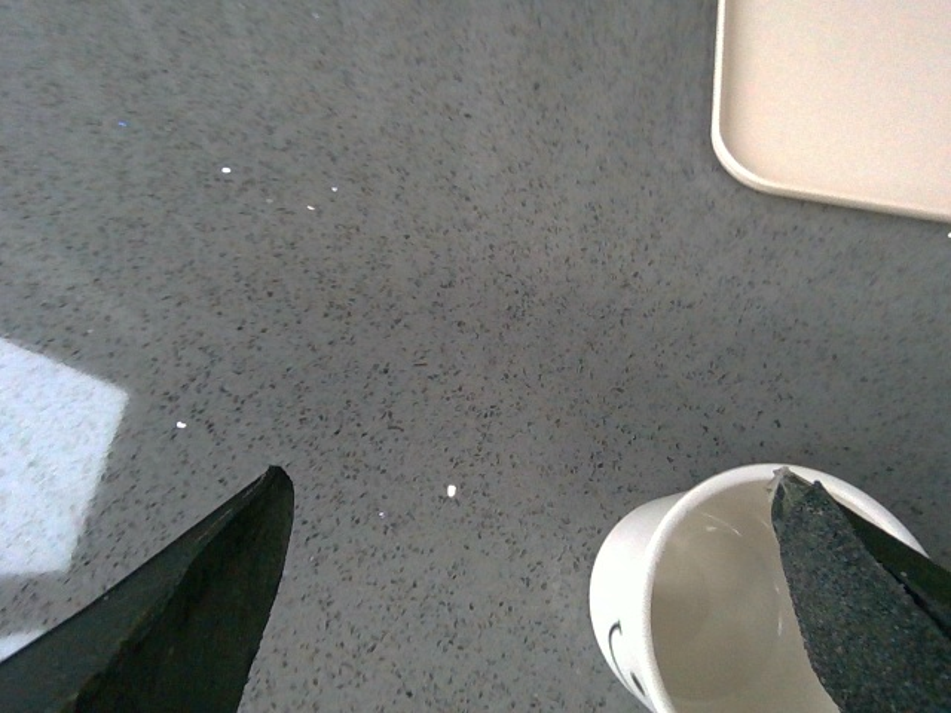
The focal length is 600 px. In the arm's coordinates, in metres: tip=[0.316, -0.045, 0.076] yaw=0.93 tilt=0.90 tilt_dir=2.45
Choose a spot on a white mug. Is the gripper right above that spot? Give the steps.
White mug: at (694, 624)
Going straight down, the gripper lands at: (463, 554)
Offset right in the picture: about 0.096 m
Offset up in the picture: about -0.026 m
Picture right, in the arm's axes = (cos(yaw), sin(yaw)) = (cos(0.93), sin(0.93)) = (0.598, 0.802)
Picture up, in the arm's axes = (-sin(yaw), cos(yaw)) = (-0.802, 0.598)
Move = offset right * picture right + offset up * picture up = 0.096 * (0.598, 0.802) + (-0.026) * (-0.802, 0.598) = (0.078, 0.061) m
New position = tip + move = (0.316, -0.045) + (0.078, 0.061) = (0.394, 0.016) m
Distance to move = sqrt(0.078^2 + 0.061^2) = 0.099 m
Lined up (within 0.02 m)? 0.099 >= 0.02, so no
